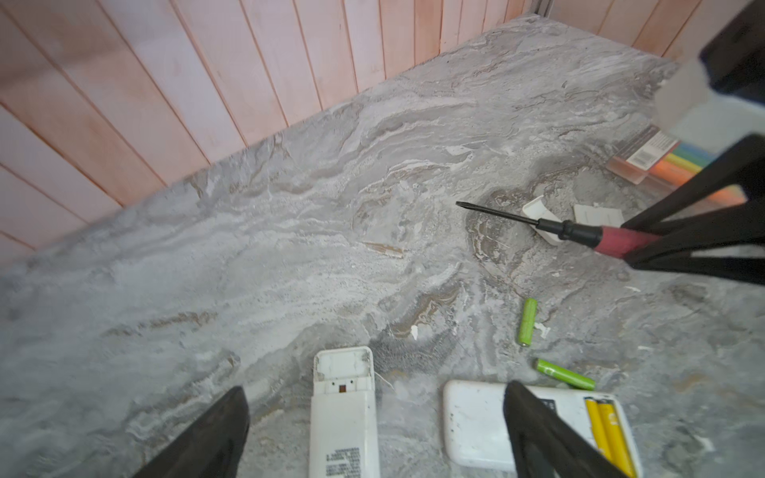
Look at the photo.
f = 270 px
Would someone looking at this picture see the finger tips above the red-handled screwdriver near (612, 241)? No.
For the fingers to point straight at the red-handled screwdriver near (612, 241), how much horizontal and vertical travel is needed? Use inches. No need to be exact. About 7 inches to the right and 0 inches up.
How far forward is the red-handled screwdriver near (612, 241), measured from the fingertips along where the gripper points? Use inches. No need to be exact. Roughly 5 inches ahead of the tips.
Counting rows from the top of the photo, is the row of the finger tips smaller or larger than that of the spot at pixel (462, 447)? The row number is smaller for the finger tips.
